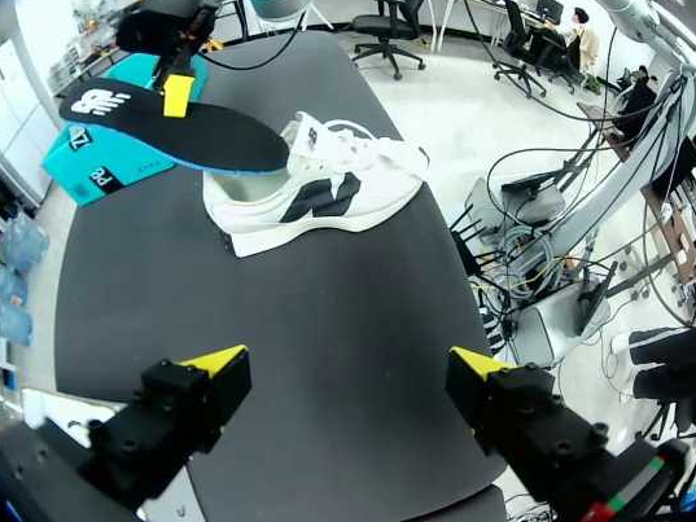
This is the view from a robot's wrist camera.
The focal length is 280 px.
Looking through the camera, the surface at (377,430) is about 0.252m away.
Out of the surface at (314,373) and the surface at (278,273), the one further from the camera is the surface at (278,273).
The shoe at pixel (314,192) and the surface at (278,273) are 0.108m apart.
